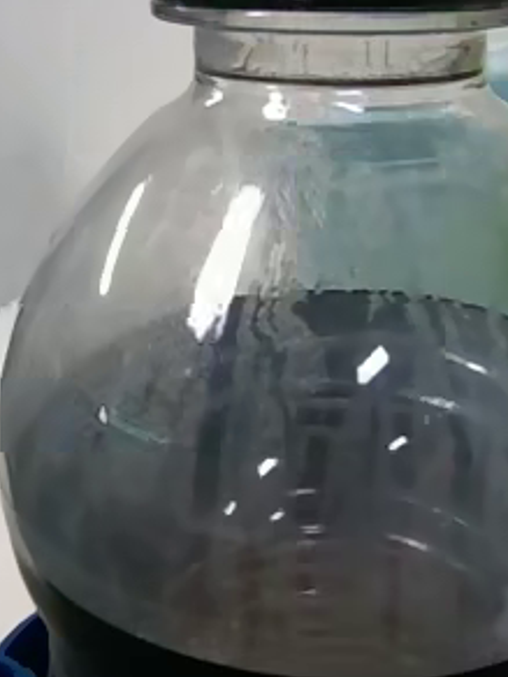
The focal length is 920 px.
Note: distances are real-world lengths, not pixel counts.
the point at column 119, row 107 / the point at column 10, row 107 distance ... 25.6 centimeters
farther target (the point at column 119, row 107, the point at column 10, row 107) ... the point at column 10, row 107
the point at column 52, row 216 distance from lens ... 110.8 centimeters
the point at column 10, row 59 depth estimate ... 100.2 centimeters
